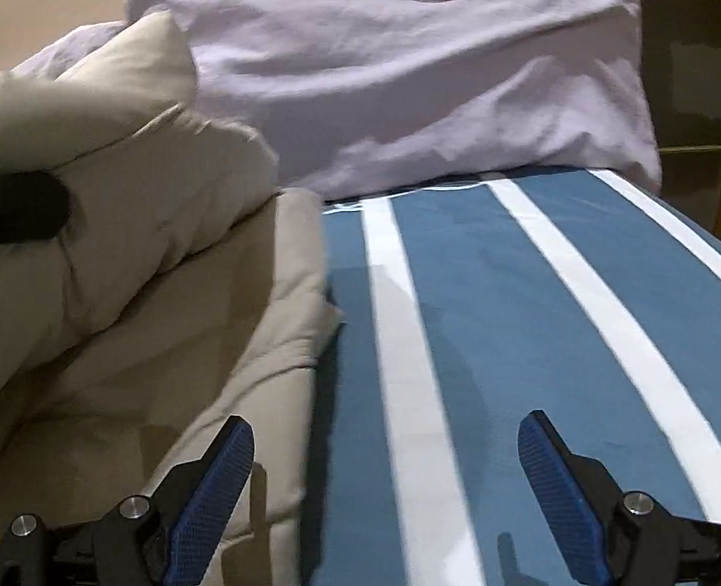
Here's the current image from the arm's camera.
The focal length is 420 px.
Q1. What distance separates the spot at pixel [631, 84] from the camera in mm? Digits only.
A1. 422

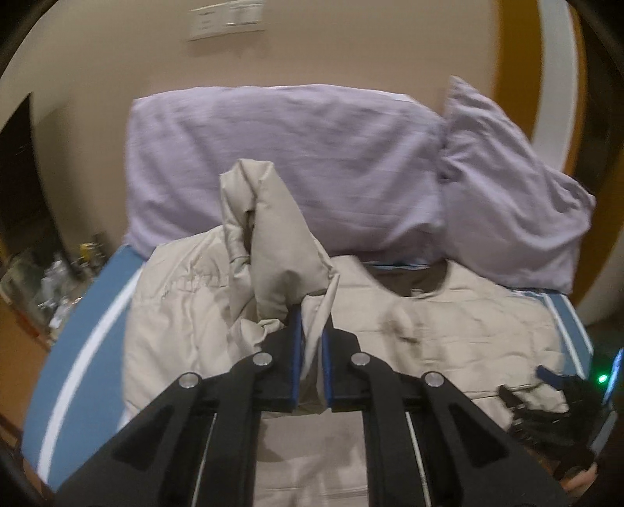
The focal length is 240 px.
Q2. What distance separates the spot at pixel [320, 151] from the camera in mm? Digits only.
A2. 338

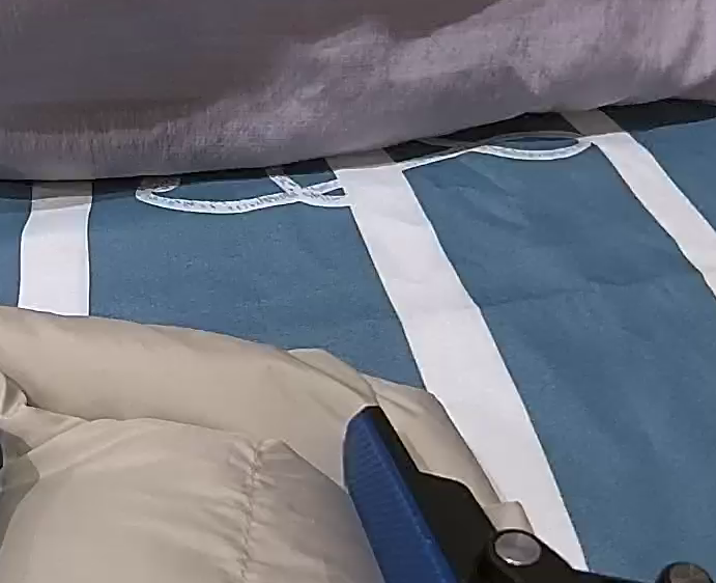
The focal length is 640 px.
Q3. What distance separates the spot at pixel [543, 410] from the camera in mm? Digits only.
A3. 188

